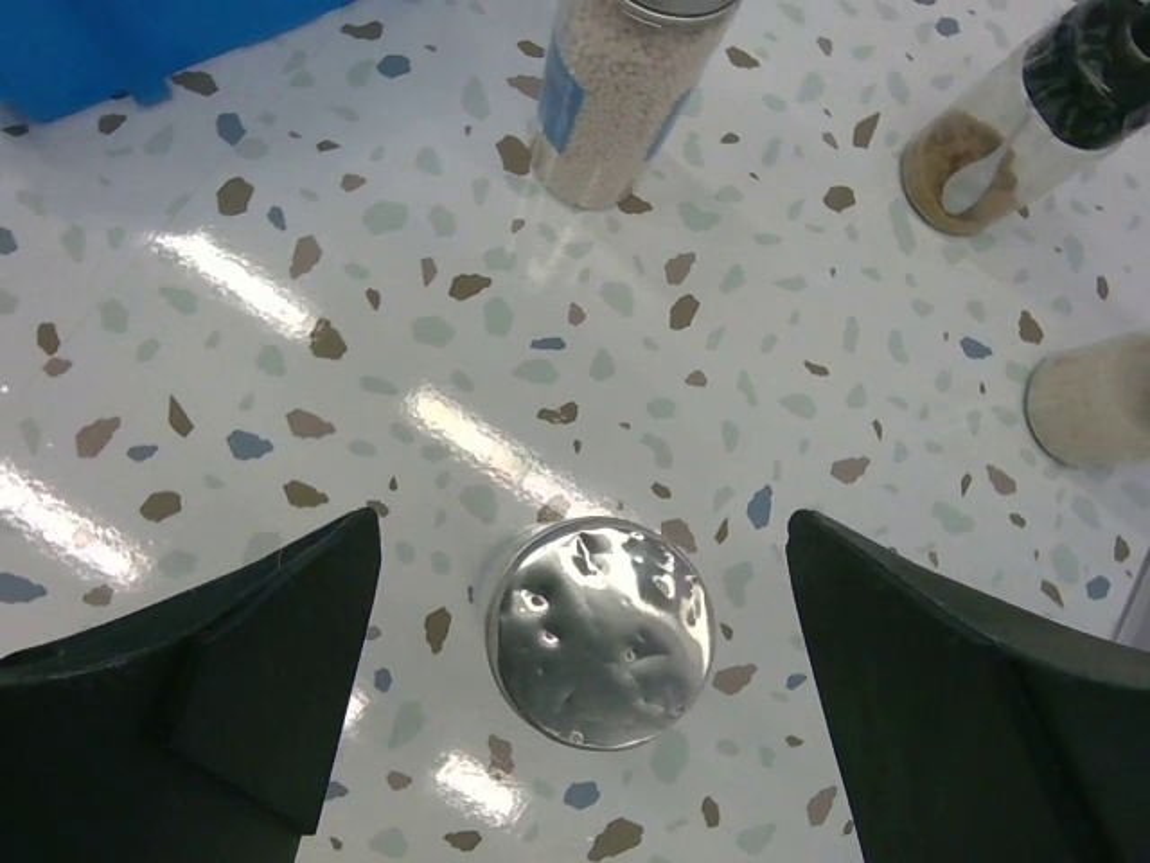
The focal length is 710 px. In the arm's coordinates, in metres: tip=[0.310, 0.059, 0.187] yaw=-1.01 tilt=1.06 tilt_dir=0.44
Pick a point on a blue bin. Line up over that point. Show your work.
Blue bin: pixel (69, 53)
Spot straight below the gripper: (561, 532)
Error right in the picture ≈ -0.179 m
Error up in the picture ≈ 0.188 m
Picture right, in the arm's axes = (cos(yaw), sin(yaw)) = (cos(-1.01), sin(-1.01)) = (0.532, -0.847)
Picture up, in the arm's axes = (-sin(yaw), cos(yaw)) = (0.847, 0.532)
Move = error right · picture right + error up · picture up = -0.179 · (0.532, -0.847) + 0.188 · (0.847, 0.532) = (0.064, 0.252) m
Goal = tip + move = (0.310, 0.059) + (0.064, 0.252) = (0.374, 0.311) m
Distance to move = √(0.064² + 0.252²) = 0.260 m
Lined up before the move (within 0.02 m)? 0.260 ≥ 0.02, so no
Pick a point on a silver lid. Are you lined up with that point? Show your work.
Silver lid: pixel (601, 621)
Spot straight below the gripper: (561, 532)
Error right in the picture ≈ 0.009 m
Error up in the picture ≈ -0.021 m
Picture right, in the arm's axes = (cos(yaw), sin(yaw)) = (cos(-1.01), sin(-1.01)) = (0.532, -0.847)
Picture up, in the arm's axes = (-sin(yaw), cos(yaw)) = (0.847, 0.532)
Move = error right · picture right + error up · picture up = 0.009 · (0.532, -0.847) + (-0.021) · (0.847, 0.532) = (-0.013, -0.019) m
Goal = tip + move = (0.310, 0.059) + (-0.013, -0.019) = (0.297, 0.040) m
Distance to move = √((-0.013)² + (-0.019)²) = 0.023 m
Lined up (within 0.02 m)? 0.023 ≥ 0.02, so no
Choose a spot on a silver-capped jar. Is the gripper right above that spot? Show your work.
Silver-capped jar: pixel (624, 58)
Spot straight below the gripper: (561, 532)
Error right in the picture ≈ 0.025 m
Error up in the picture ≈ 0.162 m
Picture right, in the arm's axes = (cos(yaw), sin(yaw)) = (cos(-1.01), sin(-1.01)) = (0.532, -0.847)
Picture up, in the arm's axes = (-sin(yaw), cos(yaw)) = (0.847, 0.532)
Move = error right · picture right + error up · picture up = 0.025 · (0.532, -0.847) + 0.162 · (0.847, 0.532) = (0.151, 0.065) m
Goal = tip + move = (0.310, 0.059) + (0.151, 0.065) = (0.461, 0.124) m
Distance to move = √(0.151² + 0.065²) = 0.164 m
Lined up (within 0.02 m)? 0.164 ≥ 0.02, so no
